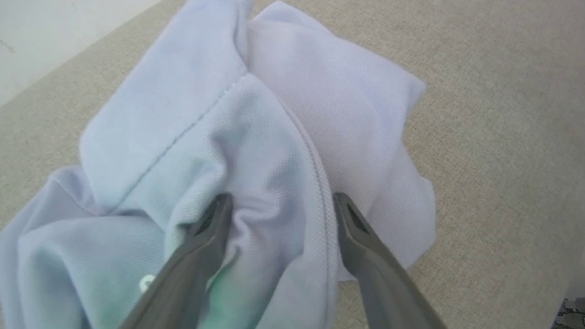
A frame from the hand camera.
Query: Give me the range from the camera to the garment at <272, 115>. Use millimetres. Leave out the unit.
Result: 91
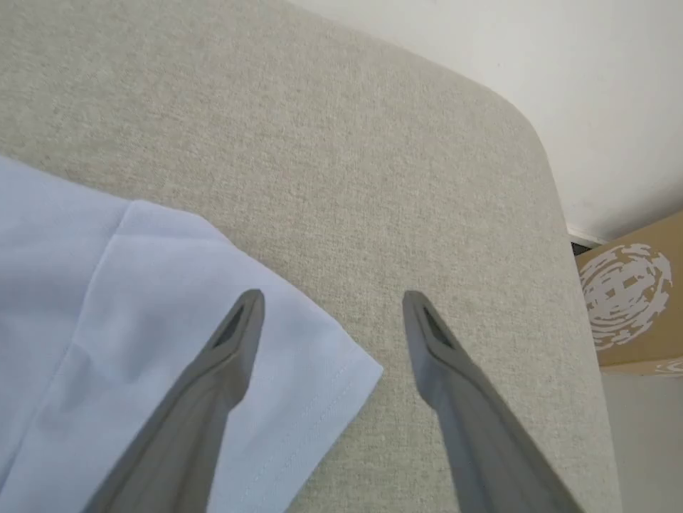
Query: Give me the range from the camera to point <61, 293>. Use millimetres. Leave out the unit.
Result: 124
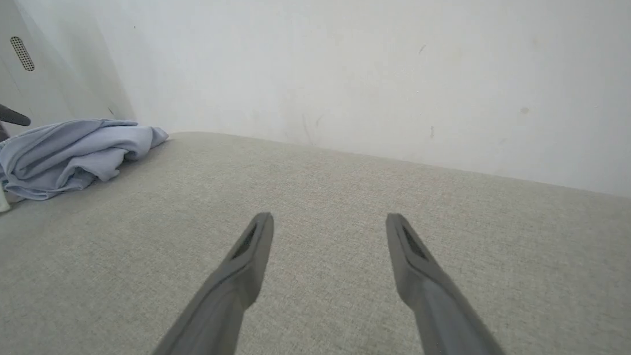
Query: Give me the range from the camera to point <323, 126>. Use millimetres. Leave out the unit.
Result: 594
